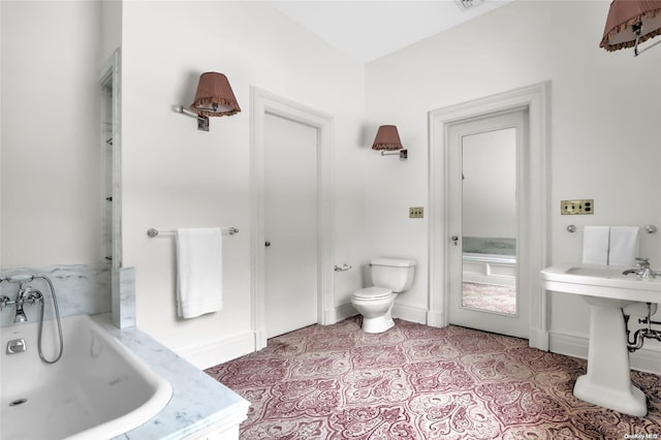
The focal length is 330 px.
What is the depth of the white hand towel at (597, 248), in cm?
224.2
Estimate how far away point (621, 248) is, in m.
2.146
